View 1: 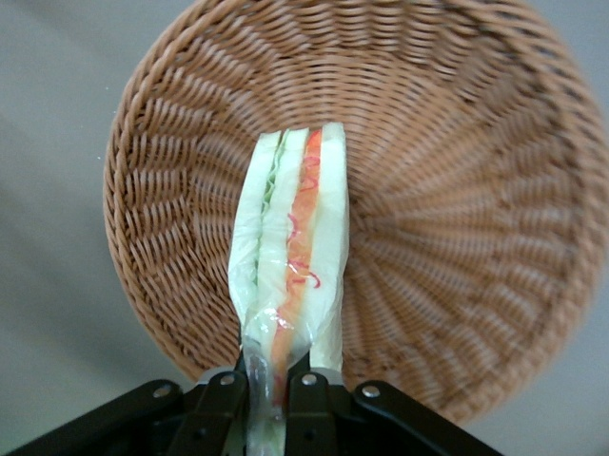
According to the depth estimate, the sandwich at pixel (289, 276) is 5.8 in from the camera.
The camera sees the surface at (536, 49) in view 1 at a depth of 6.9 in.
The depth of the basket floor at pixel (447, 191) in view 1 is 9.3 in.
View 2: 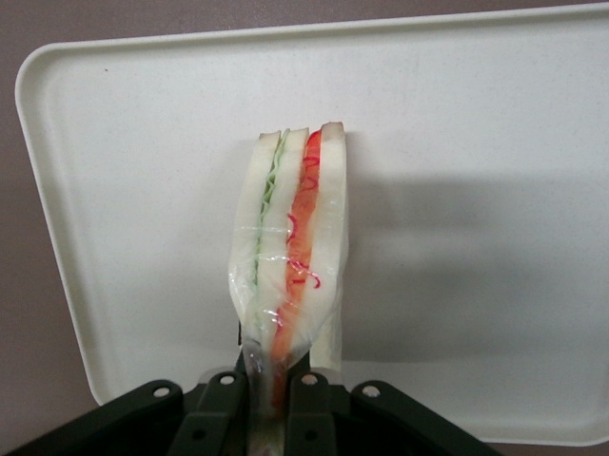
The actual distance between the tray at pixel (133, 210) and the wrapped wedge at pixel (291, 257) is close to 5.8 in.
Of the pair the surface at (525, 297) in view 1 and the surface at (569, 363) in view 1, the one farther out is the surface at (569, 363) in view 1.
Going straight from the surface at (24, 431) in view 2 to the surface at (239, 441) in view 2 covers 12.6 in.
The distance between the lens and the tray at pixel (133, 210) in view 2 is 9.4 in.
